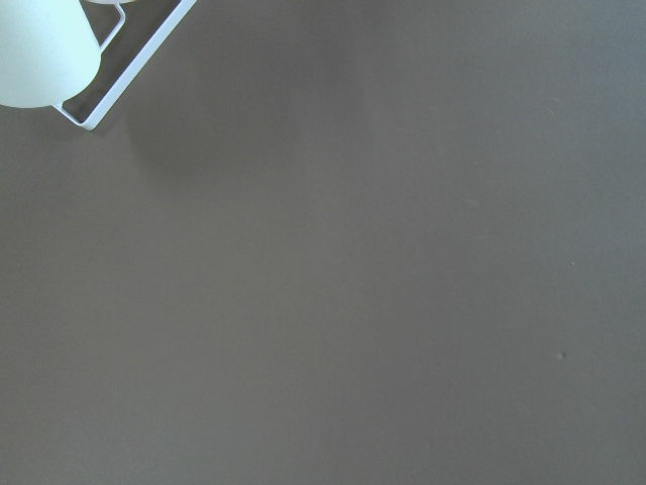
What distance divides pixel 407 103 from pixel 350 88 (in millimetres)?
45

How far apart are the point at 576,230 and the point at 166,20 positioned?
352mm

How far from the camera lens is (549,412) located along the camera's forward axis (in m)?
0.358

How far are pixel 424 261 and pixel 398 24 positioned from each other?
0.595 ft

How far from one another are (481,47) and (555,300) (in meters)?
0.201

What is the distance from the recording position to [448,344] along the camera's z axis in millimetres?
358

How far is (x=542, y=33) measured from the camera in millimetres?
359

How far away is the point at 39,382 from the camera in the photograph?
1.166ft

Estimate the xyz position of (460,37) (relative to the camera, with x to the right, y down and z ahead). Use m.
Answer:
(0.105, -0.158, 0.358)

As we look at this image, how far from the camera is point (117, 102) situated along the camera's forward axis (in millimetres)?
356

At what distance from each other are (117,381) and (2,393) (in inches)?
3.49

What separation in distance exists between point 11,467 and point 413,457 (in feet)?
1.004

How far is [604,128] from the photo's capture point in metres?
0.359

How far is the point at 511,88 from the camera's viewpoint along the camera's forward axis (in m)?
0.359

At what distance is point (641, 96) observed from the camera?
359mm

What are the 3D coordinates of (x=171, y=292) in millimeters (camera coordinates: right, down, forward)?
(-116, 36, 357)

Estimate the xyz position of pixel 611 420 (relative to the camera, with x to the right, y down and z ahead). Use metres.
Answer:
(0.221, 0.135, 0.359)

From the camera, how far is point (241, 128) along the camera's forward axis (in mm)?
357
